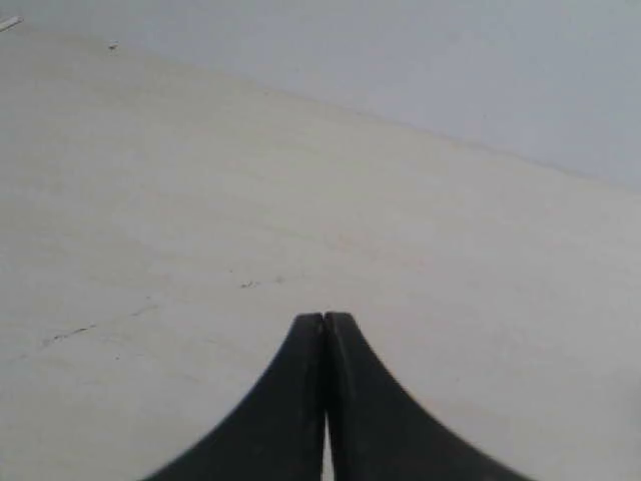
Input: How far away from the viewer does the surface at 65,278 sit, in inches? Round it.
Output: 13 inches.
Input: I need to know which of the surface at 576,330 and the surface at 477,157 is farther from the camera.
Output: The surface at 477,157.
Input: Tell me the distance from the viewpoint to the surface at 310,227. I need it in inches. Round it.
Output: 17 inches.
